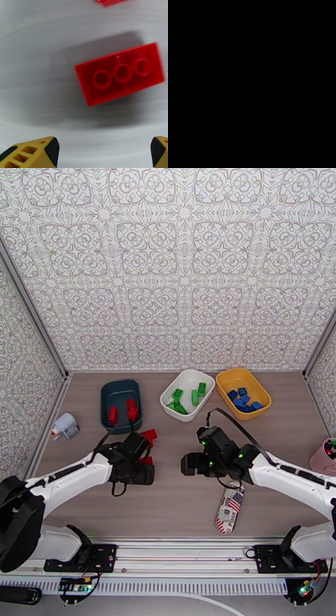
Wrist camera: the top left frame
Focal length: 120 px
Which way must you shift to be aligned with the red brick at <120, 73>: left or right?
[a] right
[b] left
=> [a] right
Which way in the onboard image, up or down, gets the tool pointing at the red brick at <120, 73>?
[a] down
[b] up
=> [b] up
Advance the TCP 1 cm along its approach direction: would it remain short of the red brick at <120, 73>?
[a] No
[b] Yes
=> [b] Yes
